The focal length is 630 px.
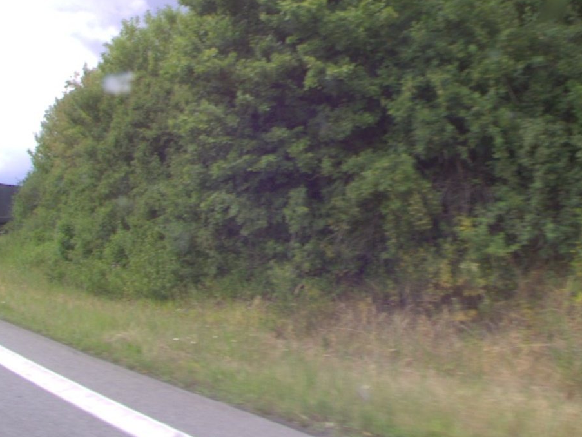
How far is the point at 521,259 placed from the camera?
9203 millimetres

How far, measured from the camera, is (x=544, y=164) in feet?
30.1

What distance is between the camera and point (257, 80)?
10.4 metres

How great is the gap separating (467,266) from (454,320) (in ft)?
2.32

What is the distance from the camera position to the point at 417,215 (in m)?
8.82

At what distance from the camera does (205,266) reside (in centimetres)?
1220

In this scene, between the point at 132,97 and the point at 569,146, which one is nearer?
the point at 569,146

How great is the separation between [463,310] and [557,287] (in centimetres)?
122

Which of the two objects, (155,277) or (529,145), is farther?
(155,277)

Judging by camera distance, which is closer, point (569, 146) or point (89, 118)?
point (569, 146)

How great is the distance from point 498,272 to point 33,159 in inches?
1317

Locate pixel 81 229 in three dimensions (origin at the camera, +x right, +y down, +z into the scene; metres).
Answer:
(-5.96, 0.29, 17.78)

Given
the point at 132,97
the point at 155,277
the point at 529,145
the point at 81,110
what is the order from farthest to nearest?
the point at 81,110 → the point at 132,97 → the point at 155,277 → the point at 529,145

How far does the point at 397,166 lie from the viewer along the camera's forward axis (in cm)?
960

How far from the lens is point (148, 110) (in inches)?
577

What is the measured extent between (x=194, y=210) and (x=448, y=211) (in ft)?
16.8

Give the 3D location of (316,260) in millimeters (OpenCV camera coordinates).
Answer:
(432, 681, 10720)

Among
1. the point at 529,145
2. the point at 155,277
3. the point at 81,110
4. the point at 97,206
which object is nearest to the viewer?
the point at 529,145

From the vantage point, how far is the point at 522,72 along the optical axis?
9209 mm

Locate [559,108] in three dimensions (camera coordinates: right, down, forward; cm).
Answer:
(403, -159, 963)

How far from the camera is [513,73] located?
923 centimetres

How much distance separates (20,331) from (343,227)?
16.0ft

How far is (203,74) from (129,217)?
5.62m
